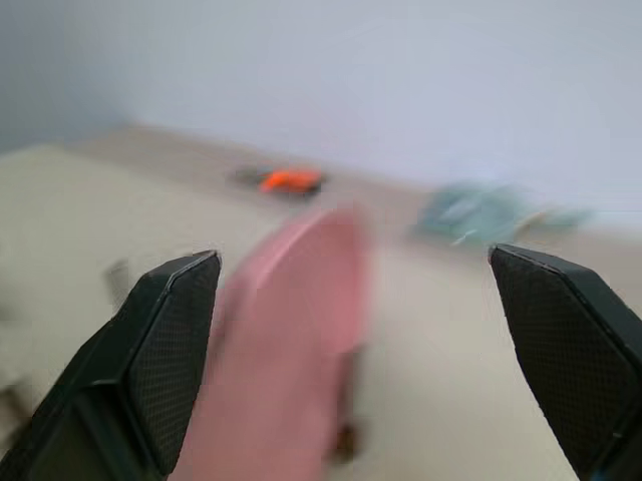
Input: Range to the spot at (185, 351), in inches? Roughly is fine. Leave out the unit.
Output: 3
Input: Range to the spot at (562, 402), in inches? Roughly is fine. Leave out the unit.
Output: 3
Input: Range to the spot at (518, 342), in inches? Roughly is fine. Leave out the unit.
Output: 4
